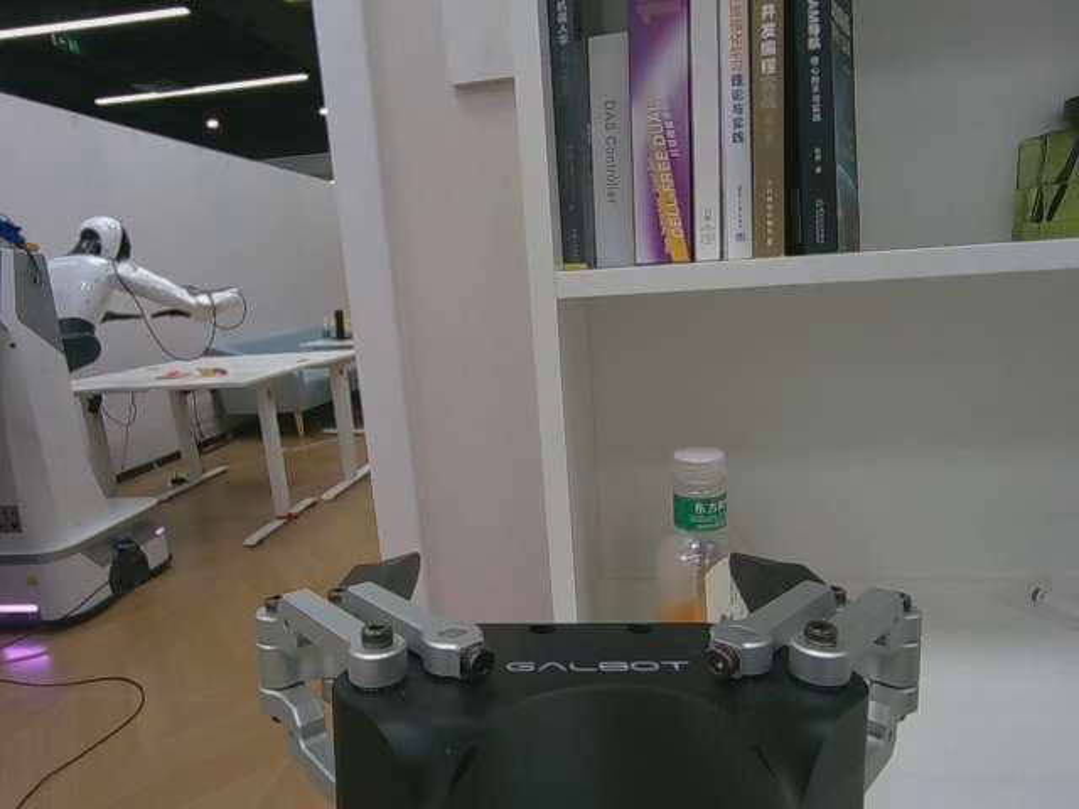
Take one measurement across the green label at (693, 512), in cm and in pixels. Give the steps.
Actual span ≈ 3.9 cm
Edge pixels: (673, 513), (725, 512)
Span in the image = √((725 − 673)² + (513 − 512)²) = 52 px
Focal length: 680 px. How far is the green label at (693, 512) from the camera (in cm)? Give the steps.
Depth = focal length × actual span / span in the image = 680 × 3.9 / 52 = 51.0 cm
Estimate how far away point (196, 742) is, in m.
1.654
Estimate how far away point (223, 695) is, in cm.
182.9
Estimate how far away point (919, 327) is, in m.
0.662
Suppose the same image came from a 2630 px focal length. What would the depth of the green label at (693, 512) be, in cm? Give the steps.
Depth = focal length × actual span / span in the image = 2630 × 3.9 / 52 = 197.2 cm
